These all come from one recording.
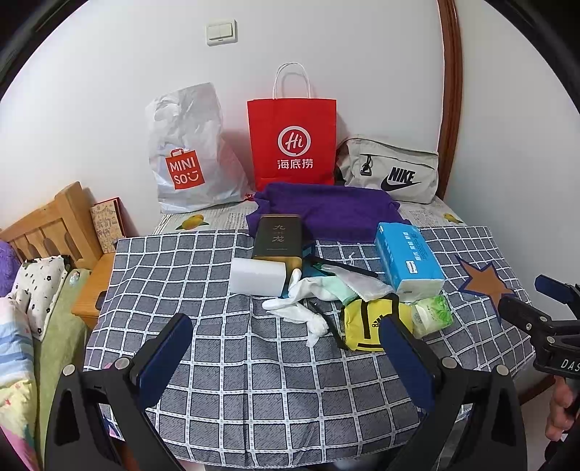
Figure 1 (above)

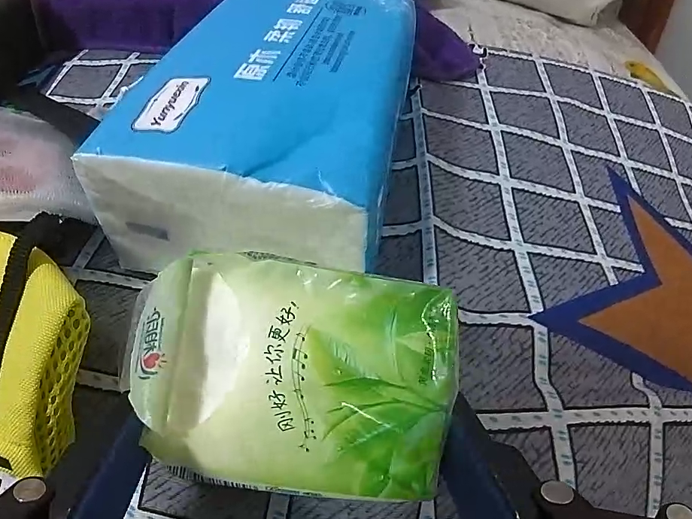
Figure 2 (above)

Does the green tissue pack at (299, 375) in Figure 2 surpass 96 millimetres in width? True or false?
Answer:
False
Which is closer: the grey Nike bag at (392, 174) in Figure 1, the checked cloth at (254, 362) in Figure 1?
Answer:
The checked cloth
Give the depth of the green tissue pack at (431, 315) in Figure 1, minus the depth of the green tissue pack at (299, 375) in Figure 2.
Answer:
177 millimetres
